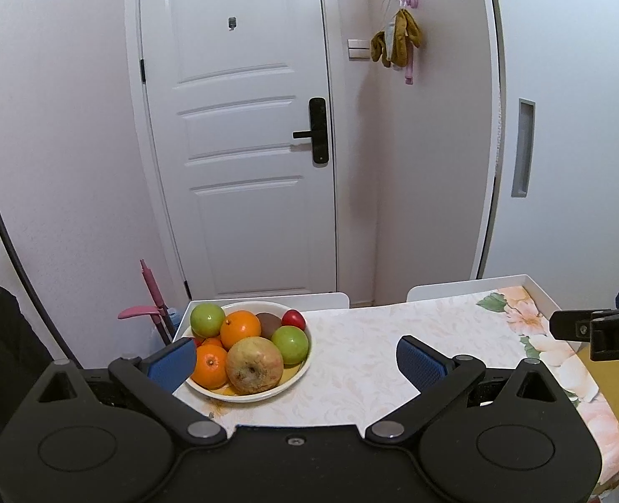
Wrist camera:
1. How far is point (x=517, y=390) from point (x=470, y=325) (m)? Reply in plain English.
The distance of point (x=517, y=390) from point (x=470, y=325) is about 0.426 m.
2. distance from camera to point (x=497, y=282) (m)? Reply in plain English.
From the lens, point (x=497, y=282) is about 0.504 m away.
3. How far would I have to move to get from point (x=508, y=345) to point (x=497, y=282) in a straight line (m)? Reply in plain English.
The direct distance between point (x=508, y=345) and point (x=497, y=282) works out to 0.152 m.
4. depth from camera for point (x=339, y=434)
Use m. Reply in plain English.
The distance from the camera to point (x=339, y=434) is 0.058 m.
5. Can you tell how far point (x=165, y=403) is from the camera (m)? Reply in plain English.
Point (x=165, y=403) appears at a camera distance of 0.065 m.
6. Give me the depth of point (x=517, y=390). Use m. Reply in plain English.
The range from the camera to point (x=517, y=390) is 0.068 m.
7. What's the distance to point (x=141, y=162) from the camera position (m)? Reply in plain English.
Point (x=141, y=162) appears at a camera distance of 1.108 m.
